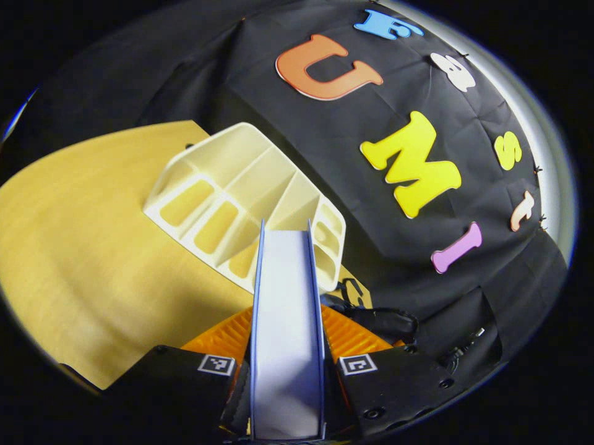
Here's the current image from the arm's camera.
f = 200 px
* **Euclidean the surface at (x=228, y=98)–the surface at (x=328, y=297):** 722 millimeters.
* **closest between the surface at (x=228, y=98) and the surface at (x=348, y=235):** The surface at (x=228, y=98).
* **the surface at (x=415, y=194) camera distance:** 612 millimeters.
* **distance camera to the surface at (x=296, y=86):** 451 millimeters.
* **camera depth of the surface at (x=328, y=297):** 452 millimeters.
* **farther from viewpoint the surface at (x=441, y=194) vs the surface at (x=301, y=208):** The surface at (x=441, y=194).
